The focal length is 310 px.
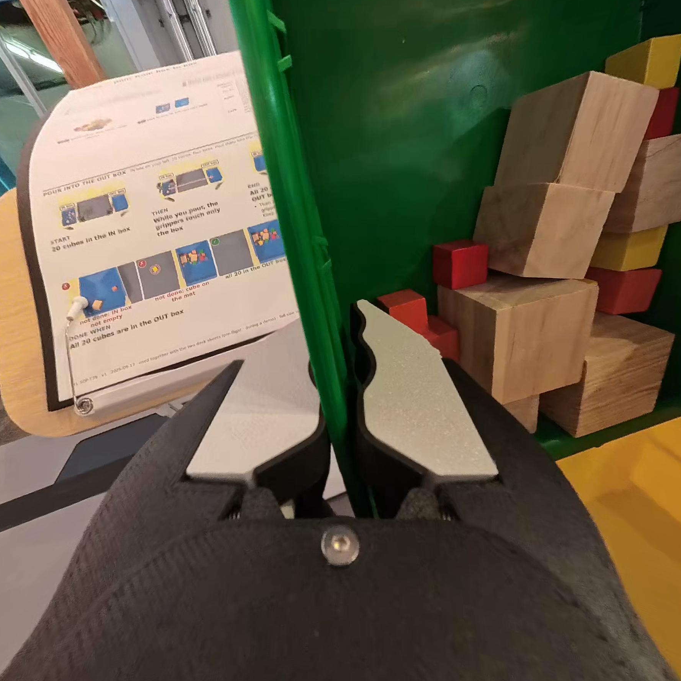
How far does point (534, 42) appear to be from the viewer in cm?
13.8

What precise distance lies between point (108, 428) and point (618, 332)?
621 millimetres

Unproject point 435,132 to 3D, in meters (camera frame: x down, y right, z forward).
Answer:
(-0.100, 0.046, 0.144)

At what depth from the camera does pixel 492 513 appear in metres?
0.057

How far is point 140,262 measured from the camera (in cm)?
26.6

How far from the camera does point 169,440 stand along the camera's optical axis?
7.1 cm

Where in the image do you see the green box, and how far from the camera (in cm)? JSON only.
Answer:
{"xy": [392, 143], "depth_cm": 14.2}

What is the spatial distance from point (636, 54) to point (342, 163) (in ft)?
0.466

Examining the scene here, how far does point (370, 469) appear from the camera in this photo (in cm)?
7.3

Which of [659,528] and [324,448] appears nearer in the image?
[324,448]

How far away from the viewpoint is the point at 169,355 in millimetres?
249

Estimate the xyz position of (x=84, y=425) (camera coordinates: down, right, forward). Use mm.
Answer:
(66, -201, 244)

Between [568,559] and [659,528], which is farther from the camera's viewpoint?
[659,528]

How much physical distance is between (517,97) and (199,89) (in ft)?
1.144

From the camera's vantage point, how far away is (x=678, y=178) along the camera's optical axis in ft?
0.453

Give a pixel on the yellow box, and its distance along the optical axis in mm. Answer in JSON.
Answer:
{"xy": [643, 519], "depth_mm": 236}

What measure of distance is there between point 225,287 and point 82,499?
1.153 ft

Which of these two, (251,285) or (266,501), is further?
(251,285)

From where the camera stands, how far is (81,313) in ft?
0.847

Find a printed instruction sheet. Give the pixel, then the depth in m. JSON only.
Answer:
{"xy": [155, 234], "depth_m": 0.271}
